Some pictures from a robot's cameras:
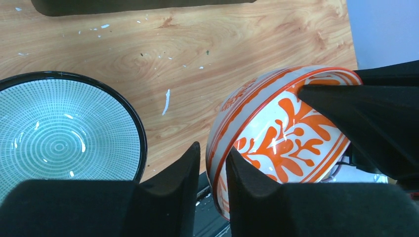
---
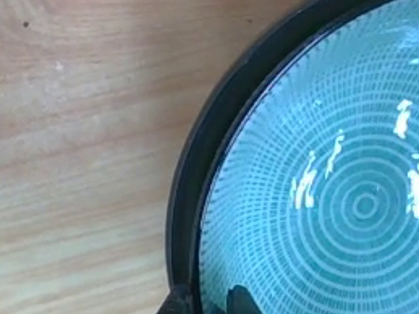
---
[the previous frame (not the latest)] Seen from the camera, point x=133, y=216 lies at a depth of 40 mm.
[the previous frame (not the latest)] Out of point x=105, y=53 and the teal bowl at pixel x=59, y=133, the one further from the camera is point x=105, y=53.
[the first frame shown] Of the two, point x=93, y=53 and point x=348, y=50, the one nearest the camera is point x=93, y=53.
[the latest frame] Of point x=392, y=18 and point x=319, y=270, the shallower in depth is point x=392, y=18.
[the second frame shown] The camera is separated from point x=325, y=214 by 174 mm.
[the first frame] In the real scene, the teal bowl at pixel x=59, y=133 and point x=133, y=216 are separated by 189 mm, point to point.
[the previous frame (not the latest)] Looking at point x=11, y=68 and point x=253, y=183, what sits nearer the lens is point x=253, y=183.
